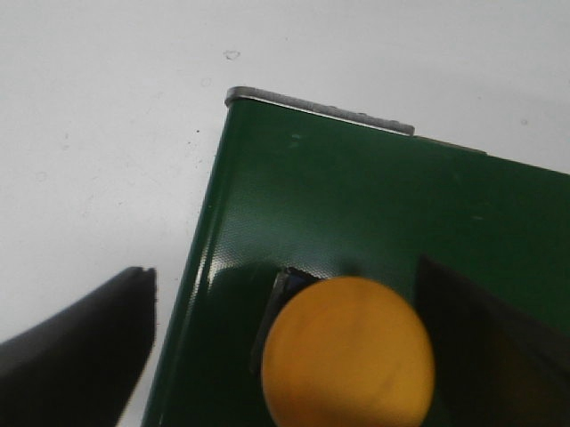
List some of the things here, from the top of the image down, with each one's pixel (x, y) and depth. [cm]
- green plastic tray: [318, 190]; 17.8 cm
- black plastic part: [290, 281]; 11.7 cm
- black plastic part: [80, 366]; 7.7 cm
- black plastic part: [497, 366]; 7.9 cm

